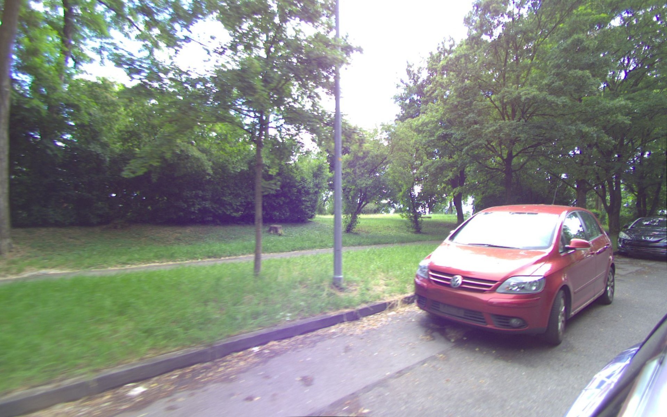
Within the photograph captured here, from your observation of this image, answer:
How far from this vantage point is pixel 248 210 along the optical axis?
52.3 feet

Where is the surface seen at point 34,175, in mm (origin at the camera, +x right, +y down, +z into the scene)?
(-9238, -877, 10828)

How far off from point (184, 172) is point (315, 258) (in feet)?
26.4

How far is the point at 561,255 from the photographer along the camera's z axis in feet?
13.6

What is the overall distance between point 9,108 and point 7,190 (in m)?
3.14

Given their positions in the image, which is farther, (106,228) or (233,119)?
(106,228)

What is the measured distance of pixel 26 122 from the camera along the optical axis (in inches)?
432

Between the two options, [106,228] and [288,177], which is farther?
[288,177]

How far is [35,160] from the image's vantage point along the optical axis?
10728 mm

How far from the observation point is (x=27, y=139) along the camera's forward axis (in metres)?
10.7

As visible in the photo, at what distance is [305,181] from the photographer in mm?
17974

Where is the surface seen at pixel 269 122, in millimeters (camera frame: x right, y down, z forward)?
(-1090, -1427, 6255)

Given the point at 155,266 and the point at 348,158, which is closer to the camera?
the point at 155,266

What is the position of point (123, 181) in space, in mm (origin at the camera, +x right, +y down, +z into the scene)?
(-8184, -872, 13742)

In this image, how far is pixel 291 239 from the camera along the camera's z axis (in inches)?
540

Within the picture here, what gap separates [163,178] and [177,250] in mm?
4311

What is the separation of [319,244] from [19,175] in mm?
10571

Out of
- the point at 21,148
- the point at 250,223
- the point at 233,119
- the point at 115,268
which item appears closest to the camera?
the point at 233,119

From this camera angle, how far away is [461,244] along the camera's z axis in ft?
15.5

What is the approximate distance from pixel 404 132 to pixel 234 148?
25.3 feet

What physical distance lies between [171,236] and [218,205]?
270cm

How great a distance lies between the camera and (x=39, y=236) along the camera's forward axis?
10.5 meters

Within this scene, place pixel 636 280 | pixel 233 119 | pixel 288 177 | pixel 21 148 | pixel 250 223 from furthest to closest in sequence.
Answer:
1. pixel 288 177
2. pixel 250 223
3. pixel 21 148
4. pixel 636 280
5. pixel 233 119
